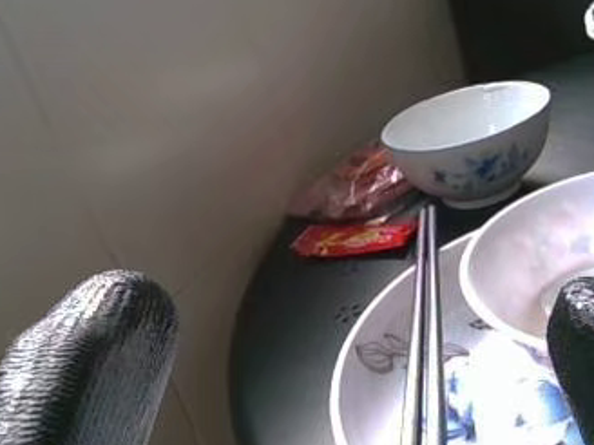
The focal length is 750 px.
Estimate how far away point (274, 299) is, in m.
0.48
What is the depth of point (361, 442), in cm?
28.5
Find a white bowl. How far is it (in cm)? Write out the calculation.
Location: (451, 151)
Edge pixels: (400, 168), (548, 124)
Size in the image = √((548 − 400)² + (168 − 124)²) = 154 px
Physical size ≈ 9.4 cm
Depth = focal length × physical size / size in the image = 750 × 9.4 / 154 = 45.8 cm
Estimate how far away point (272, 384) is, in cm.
38.9
